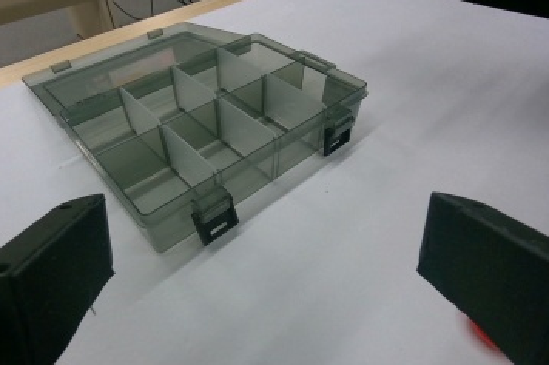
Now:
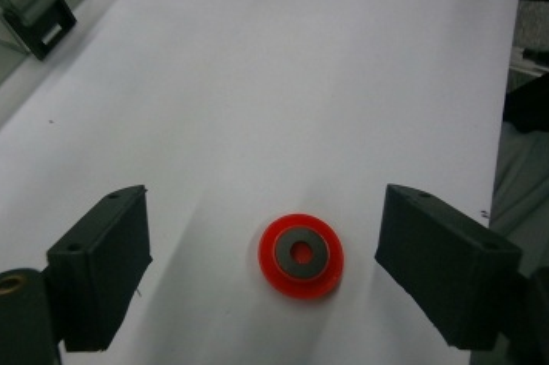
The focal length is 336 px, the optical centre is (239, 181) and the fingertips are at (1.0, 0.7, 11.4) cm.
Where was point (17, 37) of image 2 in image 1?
[321, 141]
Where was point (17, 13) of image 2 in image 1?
[332, 130]
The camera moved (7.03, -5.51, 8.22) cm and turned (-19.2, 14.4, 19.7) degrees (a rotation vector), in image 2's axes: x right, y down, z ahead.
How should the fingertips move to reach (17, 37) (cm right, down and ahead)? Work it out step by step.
In image 1: (321, 141)
Lens distortion: small
Corrected for the turn = (321, 141) rotated by (19.2, -14.4, -19.7) degrees = (200, 8)
Shift in x = 200 − 17 = 183 px
Pixels from centre = 200 − 239 = -39 px
Depth = (focal length × move right − pixels from centre × move ahead) ÷ shift = (336 × 7.03 − (-39) × 8.22) ÷ 183 = (2362.08 − (-320.58)) ÷ 183 = 2682.66 ÷ 183 = 14.7 cm
Right of the camera ≈ -9.8 cm
Down from the camera ≈ -6.4 cm
From the fingertips = (right, down, depth) − fingertips = (-9.8, -6.4, 14.7) − (1.0, 0.7, 11.4) = (-10.8, -7.1, 3.3) cm
Would closing now pinch that exact spot? no
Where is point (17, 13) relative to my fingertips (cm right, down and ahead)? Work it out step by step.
In image 1: (332, 130)
Lens distortion: small
Corrected for the turn = (332, 130) rotated by (19.2, -14.4, -19.7) degrees = (207, -9)
Shift in x = 207 − 17 = 190 px
Pixels from centre = 207 − 239 = -32 px
Depth = (focal length × move right − pixels from centre × move ahead) ÷ shift = (336 × 7.03 − (-32) × 8.22) ÷ 190 = (2362.08 − (-263.04)) ÷ 190 = 2625.12 ÷ 190 = 13.8 cm
Right of the camera = (x − centre x) × depth ÷ focal length = (17 − 239) × 13.8 ÷ 336 = -9.1 cm
Down from the camera = (y − centre y) × depth ÷ focal length = (13 − 181) × 13.8 ÷ 336 = -6.9 cm
From the fingertips = (right, down, depth) − fingertips = (-9.1, -6.9, 13.8) − (1.0, 0.7, 11.4) = (-10.1, -7.6, 2.4) cm
Would closing now pinch that exact spot? no
